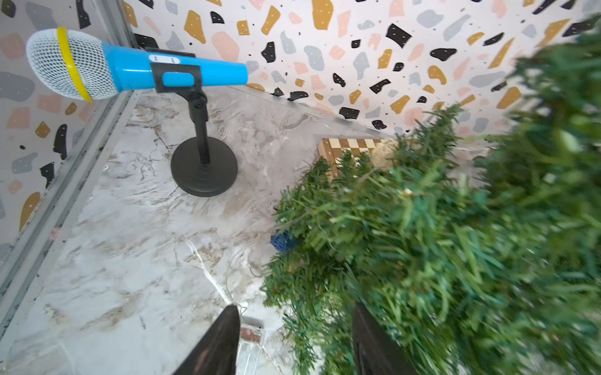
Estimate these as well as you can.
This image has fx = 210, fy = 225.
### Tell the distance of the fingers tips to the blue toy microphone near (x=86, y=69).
Looks like 249 mm.

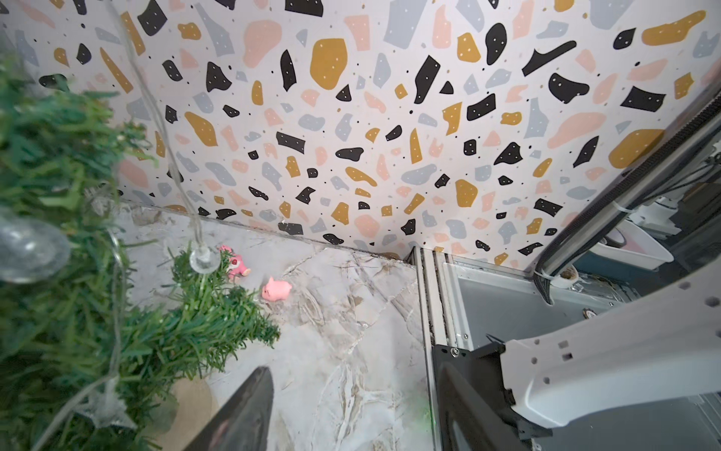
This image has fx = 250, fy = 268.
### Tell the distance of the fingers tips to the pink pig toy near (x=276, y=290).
Looks like 351 mm.

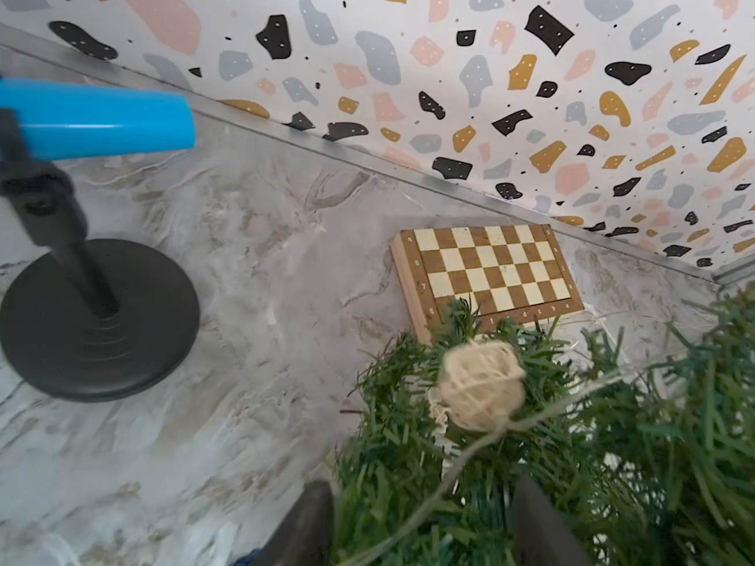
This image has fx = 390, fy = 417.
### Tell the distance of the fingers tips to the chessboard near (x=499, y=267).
Looks like 377 mm.

